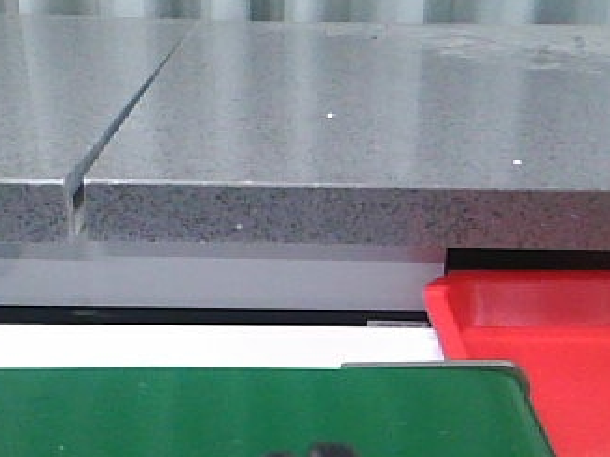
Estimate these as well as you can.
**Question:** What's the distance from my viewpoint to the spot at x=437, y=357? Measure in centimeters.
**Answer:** 51.7 cm.

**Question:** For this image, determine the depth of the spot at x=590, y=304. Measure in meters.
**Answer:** 0.537 m.

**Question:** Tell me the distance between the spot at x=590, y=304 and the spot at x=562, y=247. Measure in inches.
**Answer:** 1.7 in.

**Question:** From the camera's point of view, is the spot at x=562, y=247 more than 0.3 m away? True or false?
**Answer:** True.

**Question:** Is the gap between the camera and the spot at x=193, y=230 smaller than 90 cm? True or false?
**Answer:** True.

